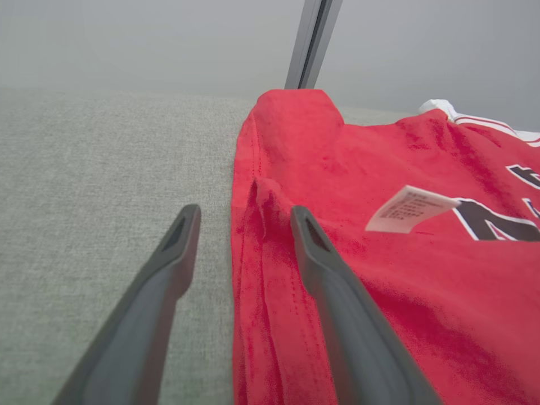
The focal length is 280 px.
What depth would a depth sensor at the camera report for the spot at pixel (386, 134) (centimetres)?
=> 24.9
Could you estimate how far the red hem seen at (254, 236) is from the camera (centimetres)?
=> 14.0
